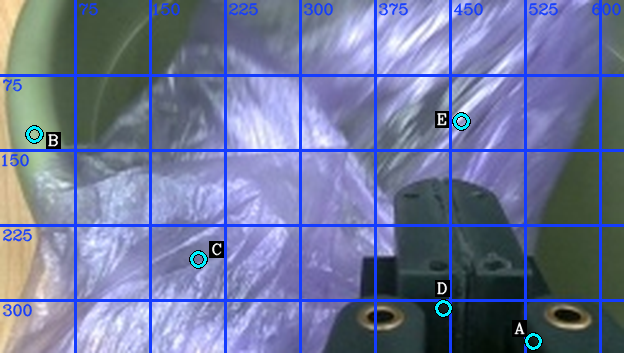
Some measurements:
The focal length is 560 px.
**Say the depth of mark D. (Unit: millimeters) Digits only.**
76

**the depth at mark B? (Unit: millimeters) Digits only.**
102

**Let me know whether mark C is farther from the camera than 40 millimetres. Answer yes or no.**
Yes

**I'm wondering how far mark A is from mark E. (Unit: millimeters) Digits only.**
135

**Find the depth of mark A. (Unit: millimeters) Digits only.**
62

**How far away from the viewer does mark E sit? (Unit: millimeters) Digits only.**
188

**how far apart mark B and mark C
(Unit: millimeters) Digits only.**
35

